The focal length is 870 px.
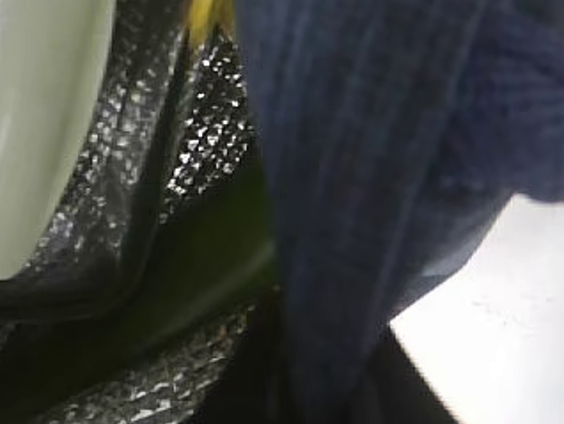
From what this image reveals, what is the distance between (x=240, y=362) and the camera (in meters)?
0.098

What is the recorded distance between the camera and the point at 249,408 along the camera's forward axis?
88 mm

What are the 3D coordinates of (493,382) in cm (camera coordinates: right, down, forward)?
(7.0, 5.6, 28.8)

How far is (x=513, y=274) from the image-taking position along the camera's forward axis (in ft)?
0.918

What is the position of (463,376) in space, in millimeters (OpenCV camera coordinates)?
(60, 54, 289)

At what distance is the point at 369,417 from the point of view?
0.284ft

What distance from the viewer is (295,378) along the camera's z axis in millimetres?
94

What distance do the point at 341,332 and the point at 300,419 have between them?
0.011m

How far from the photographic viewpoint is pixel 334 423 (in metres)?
0.096

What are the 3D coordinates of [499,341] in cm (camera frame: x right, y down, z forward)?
(7.1, 4.2, 28.5)

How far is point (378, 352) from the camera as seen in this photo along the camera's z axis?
0.099m

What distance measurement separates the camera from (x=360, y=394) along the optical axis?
9.1cm

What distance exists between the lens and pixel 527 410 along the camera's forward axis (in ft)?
0.950
